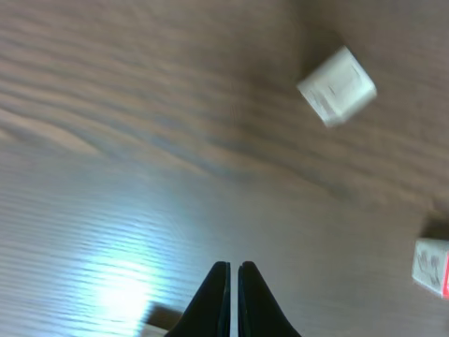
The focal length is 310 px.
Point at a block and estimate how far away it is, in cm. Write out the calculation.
Pixel: (337, 89)
Endpoints: (313, 108), (362, 69)
Size in pixels = √((362 − 313)² + (108 − 69)²) = 63 px
Real size ≈ 3.7 cm
Distance = focal length × real size ÷ size in pixels = 310 × 3.7 ÷ 63 = 18.2 cm
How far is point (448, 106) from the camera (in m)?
0.221
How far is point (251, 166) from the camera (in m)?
0.212
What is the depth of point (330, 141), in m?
0.216
